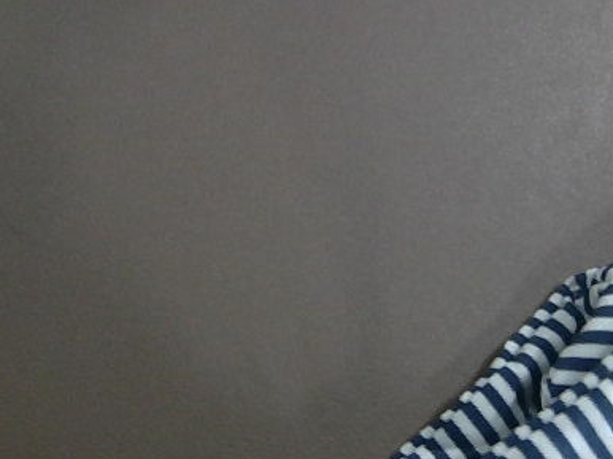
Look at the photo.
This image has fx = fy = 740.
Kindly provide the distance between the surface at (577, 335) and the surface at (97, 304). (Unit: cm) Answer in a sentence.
The distance separating the surface at (577, 335) and the surface at (97, 304) is roughly 11 centimeters.

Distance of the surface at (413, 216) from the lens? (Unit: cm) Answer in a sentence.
From the viewpoint of this photo, the surface at (413, 216) is 19 centimeters away.

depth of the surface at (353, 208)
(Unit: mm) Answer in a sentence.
The camera is separated from the surface at (353, 208) by 184 millimeters.

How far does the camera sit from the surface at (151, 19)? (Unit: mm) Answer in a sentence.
From the viewpoint of this photo, the surface at (151, 19) is 186 millimeters away.

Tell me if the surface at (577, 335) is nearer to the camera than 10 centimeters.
No.

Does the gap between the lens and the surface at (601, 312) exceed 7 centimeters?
Yes.

